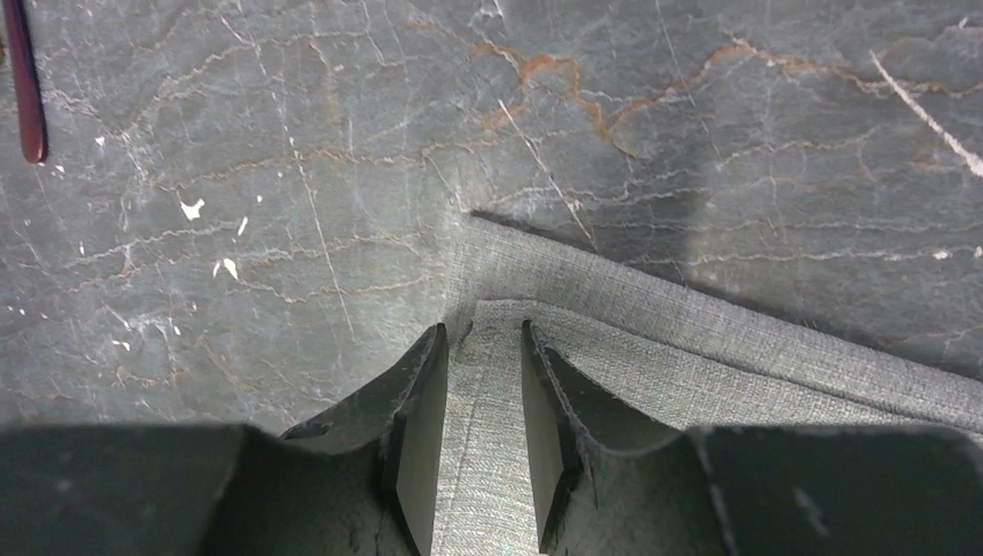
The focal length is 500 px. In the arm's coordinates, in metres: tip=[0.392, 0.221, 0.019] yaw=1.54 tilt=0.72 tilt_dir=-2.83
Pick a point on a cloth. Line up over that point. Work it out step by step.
Cloth: pixel (707, 364)
Going straight down, the gripper lands at: (490, 328)
Offset right in the image: about 0.063 m
Offset up in the image: about -0.004 m
Image right, in the arm's axes = (cos(yaw), sin(yaw)) = (cos(1.54), sin(1.54)) = (0.031, 1.000)
Image up, in the arm's axes = (-sin(yaw), cos(yaw)) = (-1.000, 0.031)
Move = offset right * image right + offset up * image up = 0.063 * (0.031, 1.000) + (-0.004) * (-1.000, 0.031) = (0.006, 0.063) m
Target = tip + move = (0.392, 0.221) + (0.006, 0.063) = (0.398, 0.284) m
Distance to move = sqrt(0.006^2 + 0.063^2) = 0.063 m
Lined up to begin with (within 0.02 m)? 0.063 >= 0.02, so no
